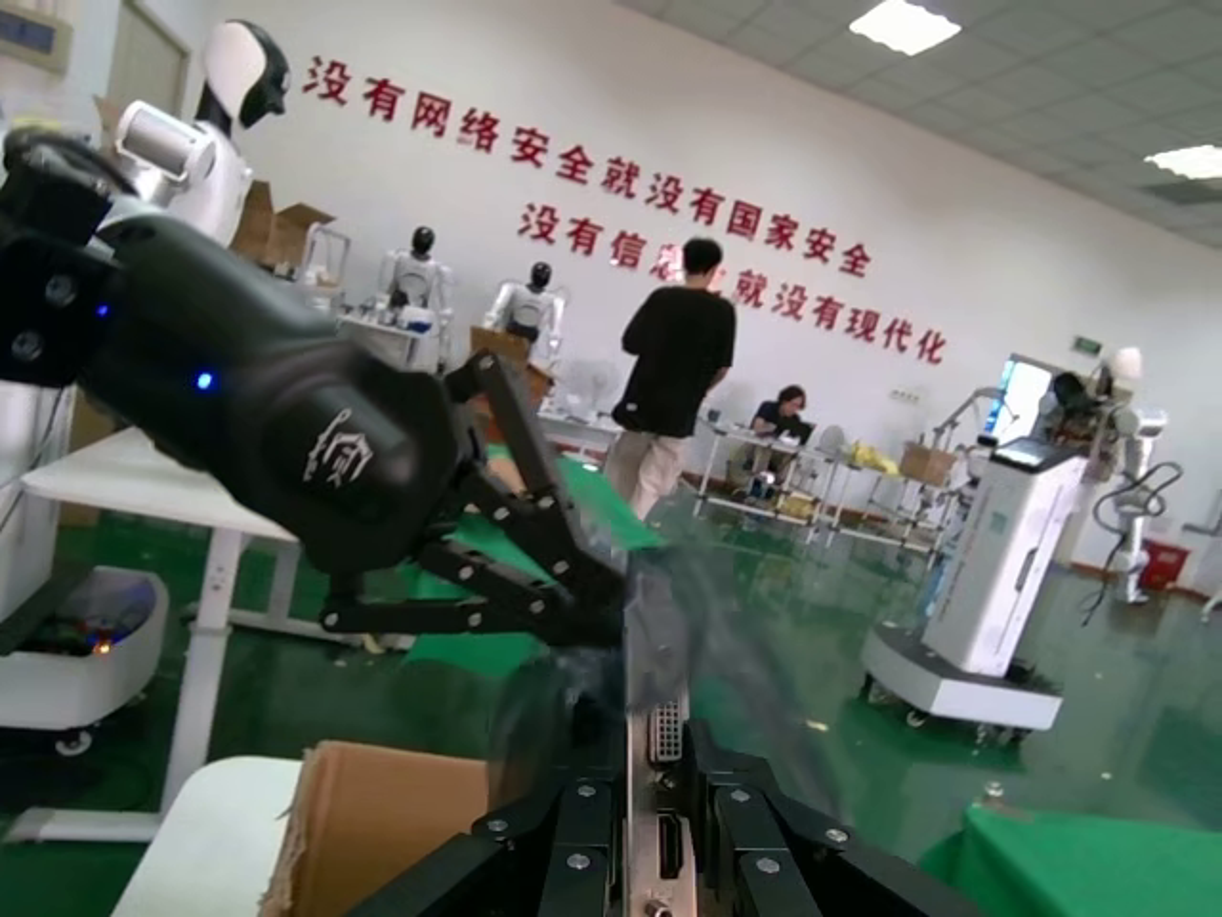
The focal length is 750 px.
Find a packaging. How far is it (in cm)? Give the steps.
Location: (923, 463)
Opposite edges: (903, 458), (949, 471)
Size in the image = sqrt((949 - 903)**2 + (471 - 458)**2) = 48 px
Actual size ~ 36.0 cm
Depth = focal length * actual size / size in the image = 750 * 36.0 / 48 = 562.5 cm
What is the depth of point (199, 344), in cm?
24.3
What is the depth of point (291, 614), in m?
2.38
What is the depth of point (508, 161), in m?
6.13
